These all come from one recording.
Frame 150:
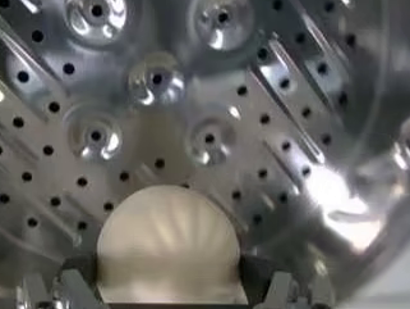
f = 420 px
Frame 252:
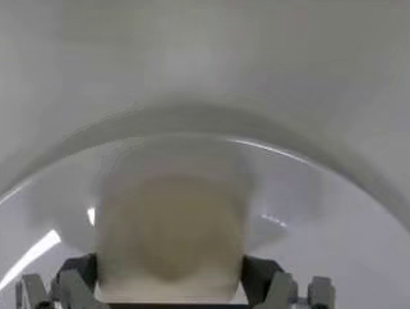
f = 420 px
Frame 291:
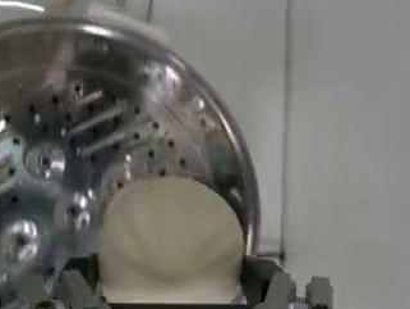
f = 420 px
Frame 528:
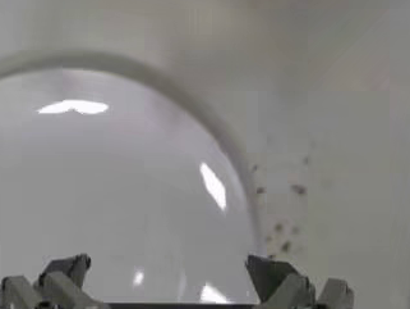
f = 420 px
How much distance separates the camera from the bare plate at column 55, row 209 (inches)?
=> 13.4 in
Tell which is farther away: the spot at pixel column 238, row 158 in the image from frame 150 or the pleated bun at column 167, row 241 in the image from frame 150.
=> The spot at pixel column 238, row 158 in the image from frame 150
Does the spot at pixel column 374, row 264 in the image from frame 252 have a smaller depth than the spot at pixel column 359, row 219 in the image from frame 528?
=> Yes
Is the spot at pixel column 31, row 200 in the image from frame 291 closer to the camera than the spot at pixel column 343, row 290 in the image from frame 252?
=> No
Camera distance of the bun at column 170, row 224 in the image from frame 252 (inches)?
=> 8.9 in
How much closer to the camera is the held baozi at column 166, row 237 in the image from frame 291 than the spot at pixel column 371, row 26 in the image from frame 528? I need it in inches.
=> 8.5 in
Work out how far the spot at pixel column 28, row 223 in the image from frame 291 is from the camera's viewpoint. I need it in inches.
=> 13.7 in
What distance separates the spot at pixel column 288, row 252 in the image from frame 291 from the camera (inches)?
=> 23.6 in
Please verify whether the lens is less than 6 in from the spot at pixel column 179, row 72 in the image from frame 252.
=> No
